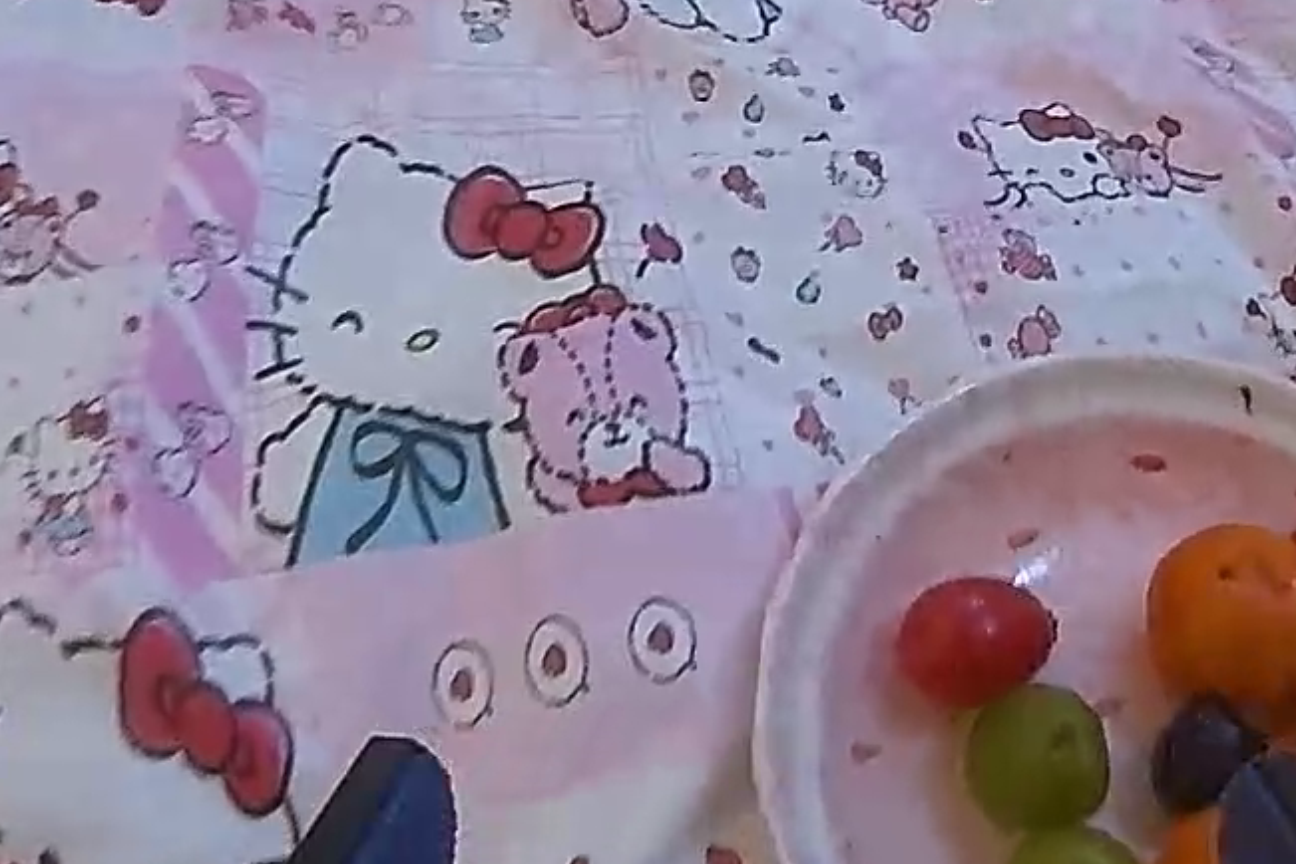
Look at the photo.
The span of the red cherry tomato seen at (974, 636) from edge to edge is 30 millimetres.
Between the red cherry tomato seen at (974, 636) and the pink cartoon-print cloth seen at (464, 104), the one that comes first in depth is the red cherry tomato.
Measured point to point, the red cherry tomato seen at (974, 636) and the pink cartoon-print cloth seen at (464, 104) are 214 millimetres apart.
